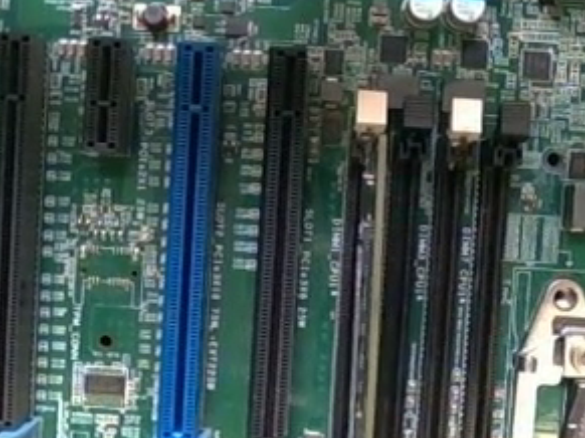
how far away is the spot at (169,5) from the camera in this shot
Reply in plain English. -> Along the camera's viewing axis, the spot at (169,5) is 186 mm out.
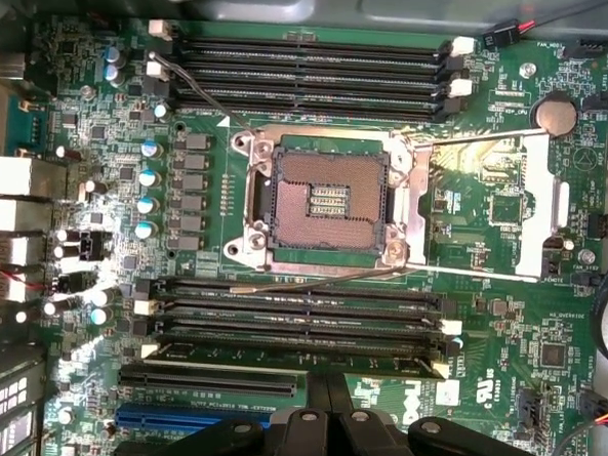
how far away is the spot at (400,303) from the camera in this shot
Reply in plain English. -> Along the camera's viewing axis, the spot at (400,303) is 207 mm out.
